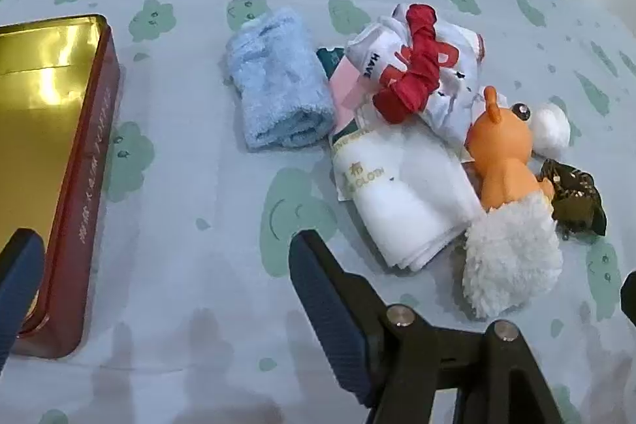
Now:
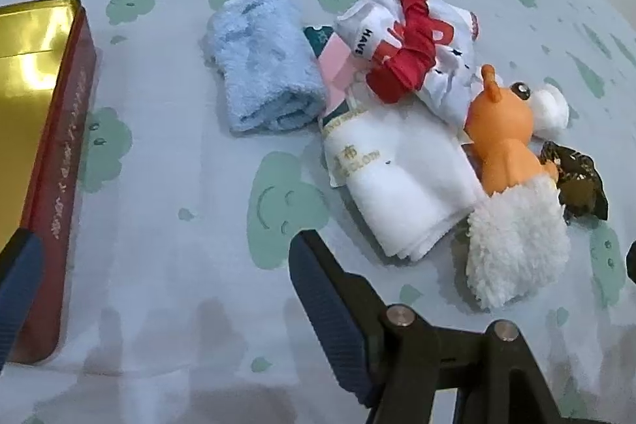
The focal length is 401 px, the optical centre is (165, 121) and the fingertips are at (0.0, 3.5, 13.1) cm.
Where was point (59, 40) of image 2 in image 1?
[84, 56]
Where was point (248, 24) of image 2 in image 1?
[265, 46]
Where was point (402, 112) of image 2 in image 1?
[406, 131]
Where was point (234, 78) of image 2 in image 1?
[251, 98]
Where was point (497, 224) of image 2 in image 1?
[492, 238]
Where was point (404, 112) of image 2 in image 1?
[408, 132]
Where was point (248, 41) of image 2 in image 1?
[264, 62]
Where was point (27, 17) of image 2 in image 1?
[53, 32]
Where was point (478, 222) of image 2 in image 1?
[474, 236]
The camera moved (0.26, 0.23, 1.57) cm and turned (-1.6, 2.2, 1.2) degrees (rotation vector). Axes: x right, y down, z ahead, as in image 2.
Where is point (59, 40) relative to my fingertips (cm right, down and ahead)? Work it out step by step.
Same point in image 1: (84, 56)
Lens distortion: small
Corrected for the turn = (84, 56) rotated by (1.6, -2.2, -1.2) degrees = (66, 46)
Parallax in x = 66 - 59 = 7 px, too small to triangulate
Estimated depth ≈ 30.5 cm
Right of the camera ≈ -8.4 cm
Down from the camera ≈ -6.4 cm
From the fingertips = (right, down, depth) - fingertips = (-8.4, -6.4, 30.5) - (0.0, 3.5, 13.1) = (-8.4, -9.9, 17.4) cm
Would the fingertips close on that exact spot? no
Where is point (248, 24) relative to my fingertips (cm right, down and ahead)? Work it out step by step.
Same point in image 1: (265, 46)
Lens distortion: small
Corrected for the turn = (265, 46) rotated by (1.6, -2.2, -1.2) degrees = (248, 33)
Parallax in y = 33 - 24 = 9 px, too small to triangulate
Estimated depth ≈ 26.0 cm
Right of the camera ≈ 5.5 cm
Down from the camera ≈ -6.5 cm
From the fingertips = (right, down, depth) - fingertips = (5.5, -6.5, 26.0) - (0.0, 3.5, 13.1) = (5.5, -10.0, 12.9) cm
Would the fingertips close on that exact spot? no
